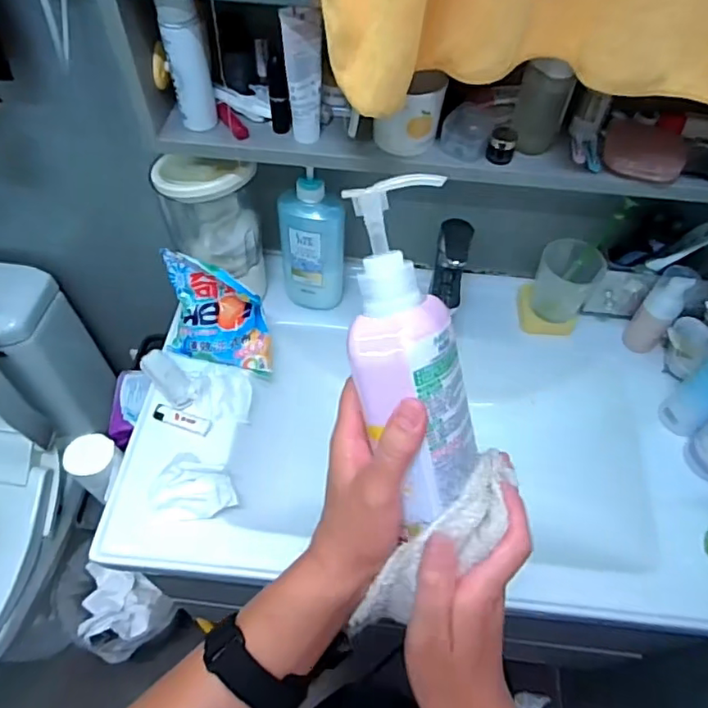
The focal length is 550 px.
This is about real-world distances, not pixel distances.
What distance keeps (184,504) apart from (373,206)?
0.477 meters

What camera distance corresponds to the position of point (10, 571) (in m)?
0.992

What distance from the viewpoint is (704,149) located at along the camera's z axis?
597 millimetres

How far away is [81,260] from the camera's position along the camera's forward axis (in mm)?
1001

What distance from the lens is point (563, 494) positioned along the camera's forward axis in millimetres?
801

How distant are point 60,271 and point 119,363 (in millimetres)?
220

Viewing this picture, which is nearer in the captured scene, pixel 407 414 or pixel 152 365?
pixel 407 414

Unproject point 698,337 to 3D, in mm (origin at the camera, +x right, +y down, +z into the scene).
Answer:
(517, -25, 830)

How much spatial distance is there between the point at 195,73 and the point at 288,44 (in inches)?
4.42

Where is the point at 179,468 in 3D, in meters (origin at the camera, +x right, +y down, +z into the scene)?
(-0.211, 0.138, 0.669)

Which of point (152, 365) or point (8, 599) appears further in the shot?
point (8, 599)

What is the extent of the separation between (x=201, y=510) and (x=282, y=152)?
424mm

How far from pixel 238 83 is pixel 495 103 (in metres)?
0.286

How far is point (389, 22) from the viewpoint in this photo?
0.429 metres

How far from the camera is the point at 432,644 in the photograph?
31.8cm

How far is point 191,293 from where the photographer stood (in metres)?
0.771

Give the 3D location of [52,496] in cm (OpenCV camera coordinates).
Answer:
(-56.6, 26.8, 103.8)

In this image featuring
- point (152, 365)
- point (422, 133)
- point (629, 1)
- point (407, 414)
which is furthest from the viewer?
point (152, 365)

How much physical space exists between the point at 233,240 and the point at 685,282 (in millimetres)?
602

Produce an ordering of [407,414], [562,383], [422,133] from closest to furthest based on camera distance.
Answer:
[407,414]
[422,133]
[562,383]

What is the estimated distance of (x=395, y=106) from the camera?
0.477 metres

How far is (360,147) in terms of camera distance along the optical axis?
0.605 meters

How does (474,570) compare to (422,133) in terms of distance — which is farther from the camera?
(422,133)
